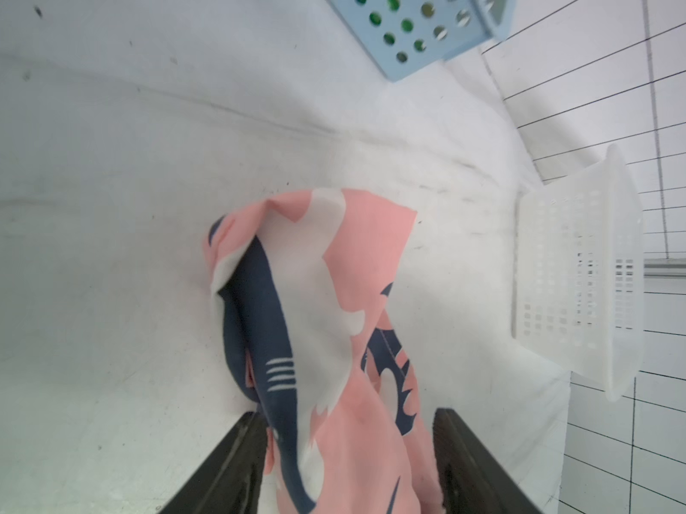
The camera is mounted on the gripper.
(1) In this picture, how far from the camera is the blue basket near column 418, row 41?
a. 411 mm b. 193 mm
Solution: b
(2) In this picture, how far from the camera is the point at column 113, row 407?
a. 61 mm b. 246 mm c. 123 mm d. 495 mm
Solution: c
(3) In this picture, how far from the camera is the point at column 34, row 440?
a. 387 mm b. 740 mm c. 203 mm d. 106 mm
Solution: d
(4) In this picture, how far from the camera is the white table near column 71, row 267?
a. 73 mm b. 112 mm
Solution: b
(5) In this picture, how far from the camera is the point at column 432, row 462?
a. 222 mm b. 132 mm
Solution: a
